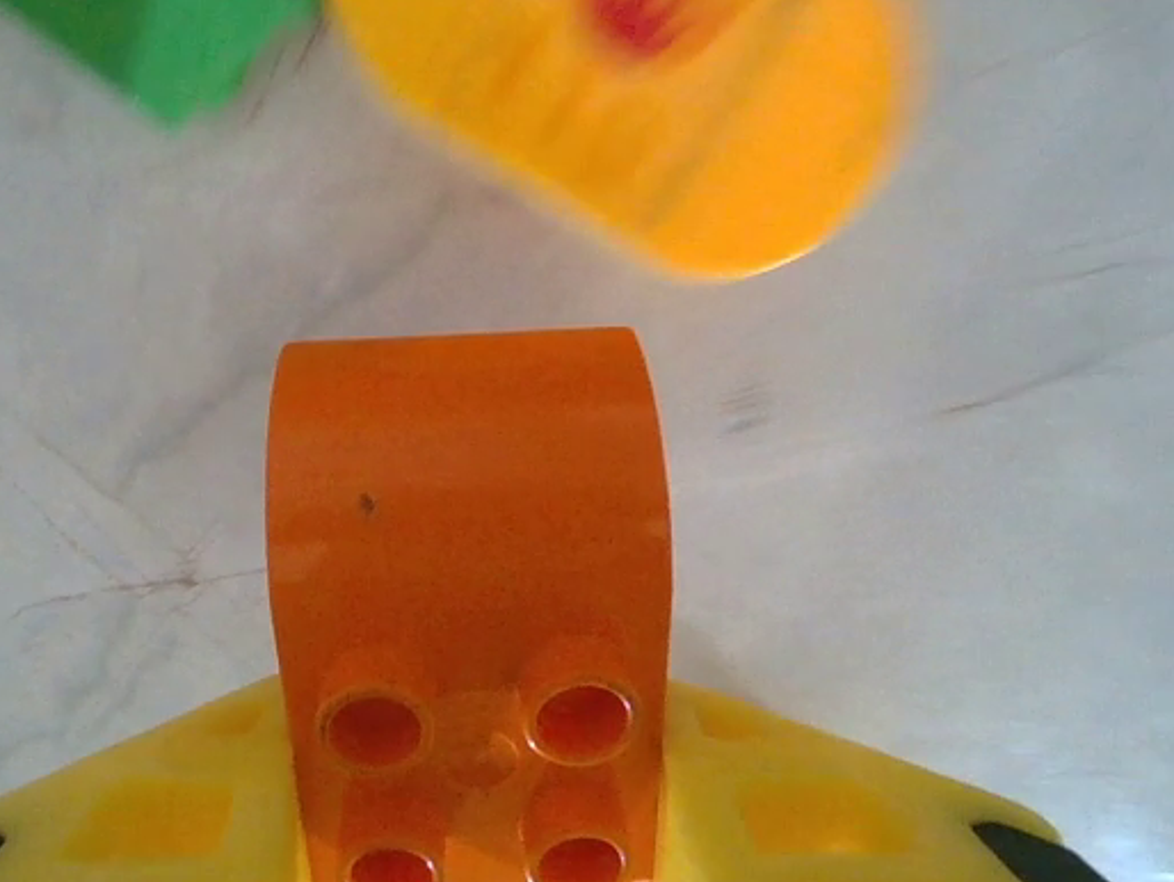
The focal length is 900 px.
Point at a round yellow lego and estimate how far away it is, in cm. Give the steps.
Location: (654, 26)
Endpoints: (364, 60), (910, 60)
Apparent size = 910 - 364 = 546 px
Real size: about 5.6 cm
Distance from the camera = focal length * real size / apparent size = 900 * 5.6 / 546 = 9.2 cm
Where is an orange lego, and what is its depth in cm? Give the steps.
Location: (467, 506)
Endpoints: (276, 632), (667, 613)
Apparent size = sqrt((667 - 276)^2 + (632 - 613)^2) = 391 px
Real size: about 3.2 cm
Distance from the camera = focal length * real size / apparent size = 900 * 3.2 / 391 = 7.4 cm
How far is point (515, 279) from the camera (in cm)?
12.8
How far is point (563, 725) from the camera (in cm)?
7.4
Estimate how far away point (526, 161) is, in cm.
9.2
